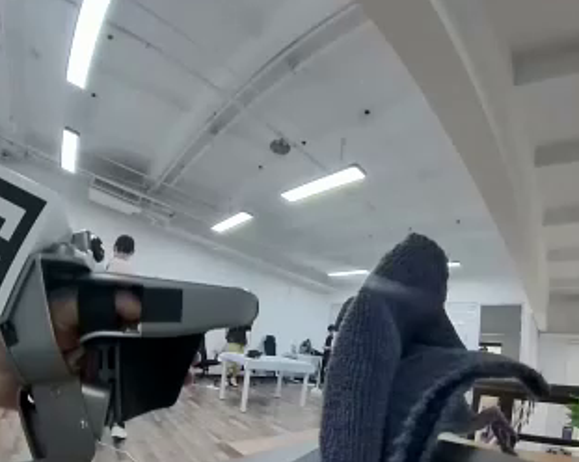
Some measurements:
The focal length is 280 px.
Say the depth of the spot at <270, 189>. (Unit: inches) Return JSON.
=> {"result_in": 199.8}
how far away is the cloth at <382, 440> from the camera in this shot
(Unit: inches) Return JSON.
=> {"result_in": 2.4}
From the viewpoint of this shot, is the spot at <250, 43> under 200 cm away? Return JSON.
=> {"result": false}
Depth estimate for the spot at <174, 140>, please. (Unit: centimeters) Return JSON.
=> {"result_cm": 407.3}
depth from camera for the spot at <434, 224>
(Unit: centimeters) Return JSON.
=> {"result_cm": 487.3}
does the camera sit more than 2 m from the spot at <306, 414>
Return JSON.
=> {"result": true}
